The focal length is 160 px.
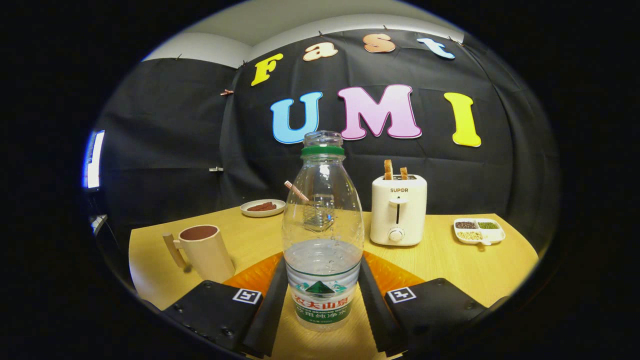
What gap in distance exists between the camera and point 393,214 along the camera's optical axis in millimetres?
299

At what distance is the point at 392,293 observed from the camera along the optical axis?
2.59 inches

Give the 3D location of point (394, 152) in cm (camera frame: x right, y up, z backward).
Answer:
(27.5, 15.4, -58.8)

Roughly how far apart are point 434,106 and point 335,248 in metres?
0.727

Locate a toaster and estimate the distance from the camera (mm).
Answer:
(398, 210), 289 mm

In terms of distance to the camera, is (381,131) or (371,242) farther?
(381,131)

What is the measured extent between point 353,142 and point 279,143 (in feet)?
1.273

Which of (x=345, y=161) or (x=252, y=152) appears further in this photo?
(x=252, y=152)

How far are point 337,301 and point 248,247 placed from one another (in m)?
0.307

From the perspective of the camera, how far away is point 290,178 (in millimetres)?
804

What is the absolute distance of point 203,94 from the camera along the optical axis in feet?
2.536

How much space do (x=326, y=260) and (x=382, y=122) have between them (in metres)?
0.645

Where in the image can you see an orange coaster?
(390, 272)

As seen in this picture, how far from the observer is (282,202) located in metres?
0.707

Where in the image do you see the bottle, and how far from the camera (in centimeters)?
(322,230), 10.0 centimeters

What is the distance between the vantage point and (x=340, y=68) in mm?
612

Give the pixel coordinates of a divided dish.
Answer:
(479,231)

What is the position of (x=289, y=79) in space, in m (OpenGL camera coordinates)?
(-0.196, 0.702, -0.734)

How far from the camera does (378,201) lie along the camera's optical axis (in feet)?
1.028

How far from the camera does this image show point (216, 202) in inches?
37.52

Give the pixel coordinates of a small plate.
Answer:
(262, 207)

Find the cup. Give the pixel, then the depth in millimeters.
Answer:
[205,250], 181 millimeters

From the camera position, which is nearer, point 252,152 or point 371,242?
point 371,242
